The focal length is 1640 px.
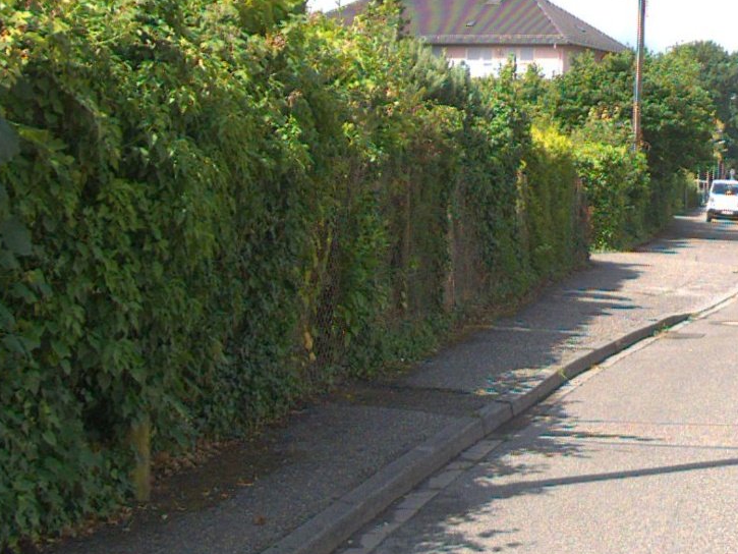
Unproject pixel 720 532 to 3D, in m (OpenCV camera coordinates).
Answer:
(1.63, 1.13, 7.59)

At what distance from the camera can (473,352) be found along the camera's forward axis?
1440 cm

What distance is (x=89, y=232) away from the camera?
6593 mm

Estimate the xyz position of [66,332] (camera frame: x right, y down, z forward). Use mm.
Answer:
(-1152, 198, 6494)

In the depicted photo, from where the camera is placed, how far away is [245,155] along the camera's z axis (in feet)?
25.8

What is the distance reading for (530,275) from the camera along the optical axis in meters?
21.5

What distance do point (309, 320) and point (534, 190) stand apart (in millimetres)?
12849

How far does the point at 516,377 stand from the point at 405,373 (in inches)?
34.3

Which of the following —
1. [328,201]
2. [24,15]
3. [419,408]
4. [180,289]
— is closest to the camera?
[24,15]

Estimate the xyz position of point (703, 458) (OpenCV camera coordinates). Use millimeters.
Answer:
(2013, 1050, 9815)

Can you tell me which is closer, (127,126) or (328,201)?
(127,126)

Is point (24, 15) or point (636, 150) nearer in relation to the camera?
point (24, 15)

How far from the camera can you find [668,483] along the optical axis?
8942 millimetres

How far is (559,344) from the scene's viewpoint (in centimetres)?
1542

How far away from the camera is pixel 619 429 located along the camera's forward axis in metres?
10.9

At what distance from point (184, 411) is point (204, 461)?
849mm

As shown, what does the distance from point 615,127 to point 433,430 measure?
1209 inches

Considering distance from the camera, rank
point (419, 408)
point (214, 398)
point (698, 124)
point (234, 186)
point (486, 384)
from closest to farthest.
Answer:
1. point (234, 186)
2. point (214, 398)
3. point (419, 408)
4. point (486, 384)
5. point (698, 124)

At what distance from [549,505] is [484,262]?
1006 centimetres

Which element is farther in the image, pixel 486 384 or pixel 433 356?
pixel 433 356

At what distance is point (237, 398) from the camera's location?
9.15 meters

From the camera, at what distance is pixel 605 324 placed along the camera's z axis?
708 inches

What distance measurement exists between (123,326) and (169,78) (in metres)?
1.04
